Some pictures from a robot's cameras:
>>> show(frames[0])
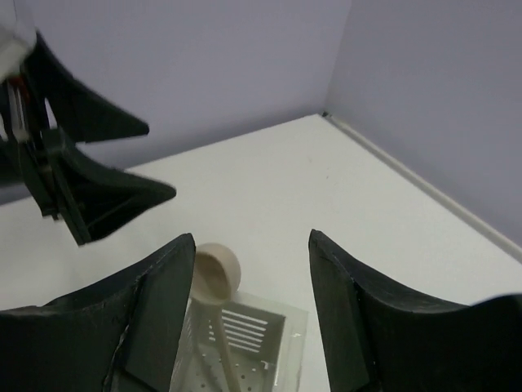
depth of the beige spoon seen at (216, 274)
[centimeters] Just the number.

22.9

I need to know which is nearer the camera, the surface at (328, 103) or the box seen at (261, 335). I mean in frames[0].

box seen at (261, 335)

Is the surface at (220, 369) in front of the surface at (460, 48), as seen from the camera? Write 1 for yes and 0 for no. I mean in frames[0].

1

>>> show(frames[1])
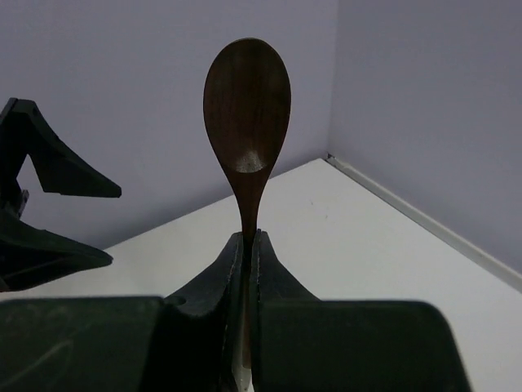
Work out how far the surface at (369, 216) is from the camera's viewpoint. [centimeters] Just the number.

67.6

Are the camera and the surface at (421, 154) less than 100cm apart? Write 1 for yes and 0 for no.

1

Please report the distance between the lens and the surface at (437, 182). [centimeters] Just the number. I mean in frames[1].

64.1

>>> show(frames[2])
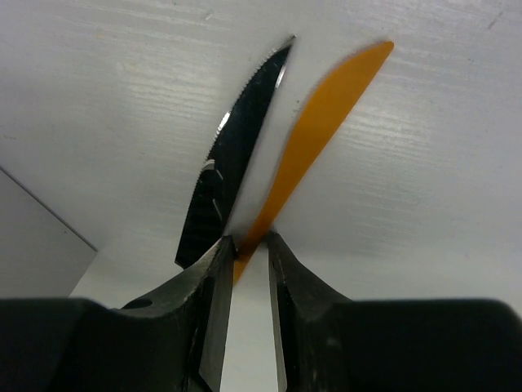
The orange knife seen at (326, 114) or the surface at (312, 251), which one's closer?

orange knife seen at (326, 114)

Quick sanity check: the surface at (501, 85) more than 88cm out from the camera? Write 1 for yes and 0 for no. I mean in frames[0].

0

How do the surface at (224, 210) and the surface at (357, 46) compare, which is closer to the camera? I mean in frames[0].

surface at (224, 210)

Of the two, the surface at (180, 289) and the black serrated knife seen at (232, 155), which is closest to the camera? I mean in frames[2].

surface at (180, 289)

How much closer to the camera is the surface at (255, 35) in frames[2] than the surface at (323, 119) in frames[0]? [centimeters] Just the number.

62.4

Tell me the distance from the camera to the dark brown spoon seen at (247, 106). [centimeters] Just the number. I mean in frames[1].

12.0

